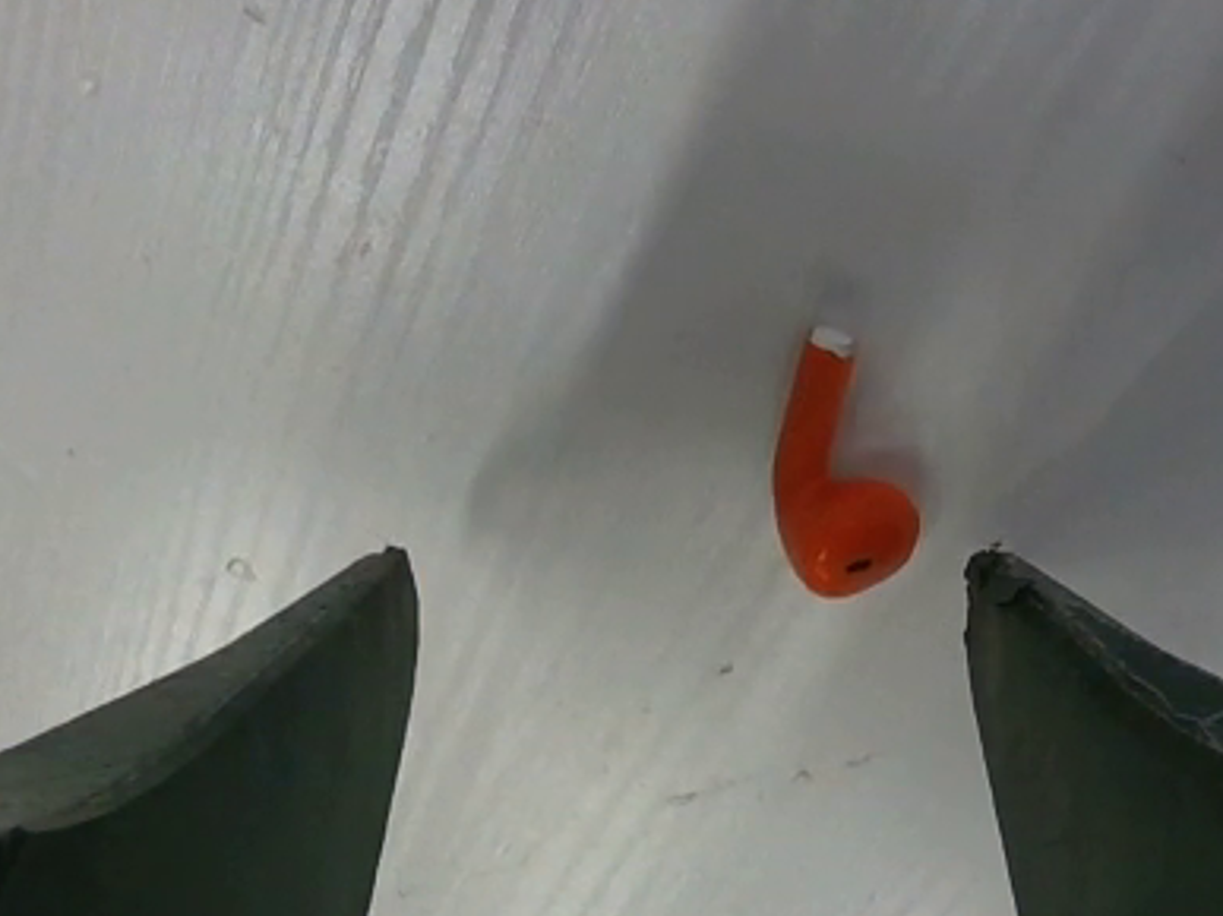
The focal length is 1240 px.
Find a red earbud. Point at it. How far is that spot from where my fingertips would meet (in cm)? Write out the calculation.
Where the fingertips would meet: pixel (689, 576), depth ≈ 14.9 cm
Red earbud: pixel (848, 529), depth ≈ 14.6 cm
Forward = object depth - fingertip depth = 14.6 - 14.9 = -0.3 cm
Right of the fingertips ≈ 1.9 cm
Down from the fingertips ≈ -0.6 cm
Total distance = √(forward² + right² + down²) = √((-0.3)² + 1.9² + (-0.6)²) = 2.0 cm
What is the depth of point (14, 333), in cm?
16.1
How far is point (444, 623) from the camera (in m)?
0.173
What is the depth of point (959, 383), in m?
0.144
